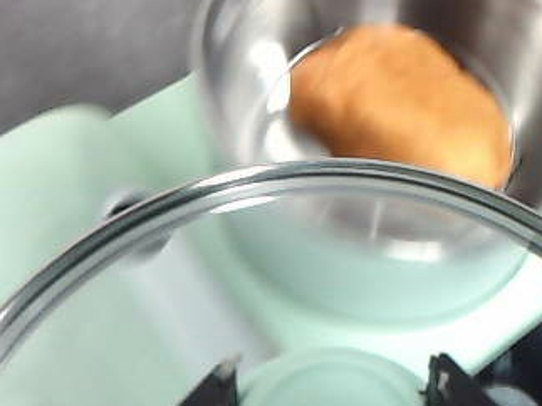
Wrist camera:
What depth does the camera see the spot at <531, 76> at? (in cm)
Around 30.7 cm
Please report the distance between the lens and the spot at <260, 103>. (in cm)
Around 31.2 cm
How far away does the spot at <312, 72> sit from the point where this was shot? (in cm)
Around 30.4 cm
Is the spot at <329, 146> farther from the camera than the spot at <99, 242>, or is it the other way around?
The spot at <329, 146>
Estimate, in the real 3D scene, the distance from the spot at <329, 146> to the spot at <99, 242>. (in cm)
Around 15.3 cm
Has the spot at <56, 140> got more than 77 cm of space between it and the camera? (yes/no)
No
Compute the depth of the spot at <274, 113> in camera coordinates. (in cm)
Around 31.7 cm
